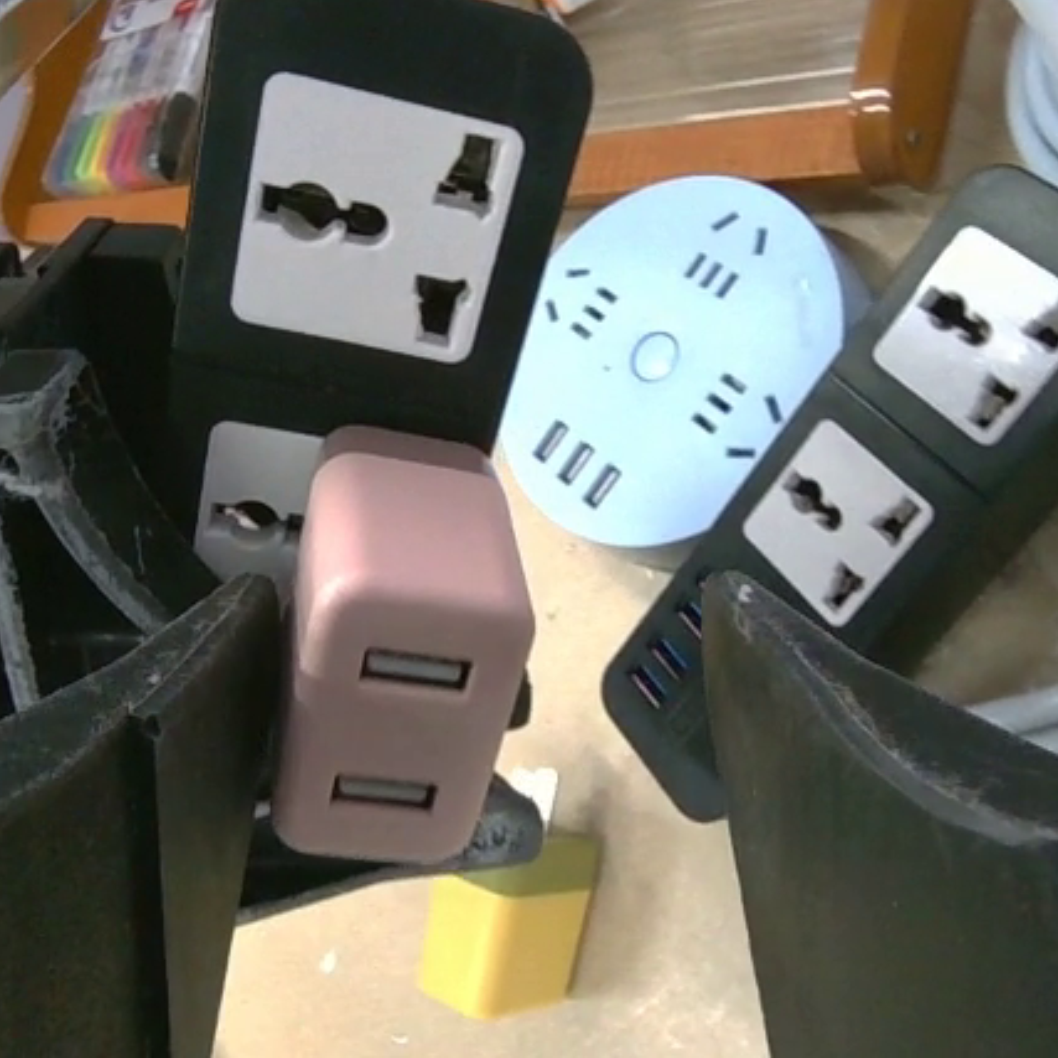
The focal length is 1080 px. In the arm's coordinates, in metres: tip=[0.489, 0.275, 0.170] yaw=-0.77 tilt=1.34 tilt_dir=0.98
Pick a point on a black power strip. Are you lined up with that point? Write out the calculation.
Black power strip: at (982, 390)
Going straight down, the gripper lands at: (491, 590)
Gap right in the image ≈ 0.048 m
Gap up in the image ≈ 0.057 m
Image right, in the arm's axes = (cos(yaw), sin(yaw)) = (cos(-0.77), sin(-0.77)) = (0.718, -0.696)
Image up, in the arm's axes = (-sin(yaw), cos(yaw)) = (0.696, 0.718)
Move = gap right × image right + gap up × image up = 0.048 × (0.718, -0.696) + 0.057 × (0.696, 0.718) = (0.074, 0.008) m
New position = tip + move = (0.489, 0.275) + (0.074, 0.008) = (0.563, 0.283) m
Distance to move = √(0.074² + 0.008²) = 0.074 m
Lined up (within 0.02 m)? 0.074 ≥ 0.02, so no
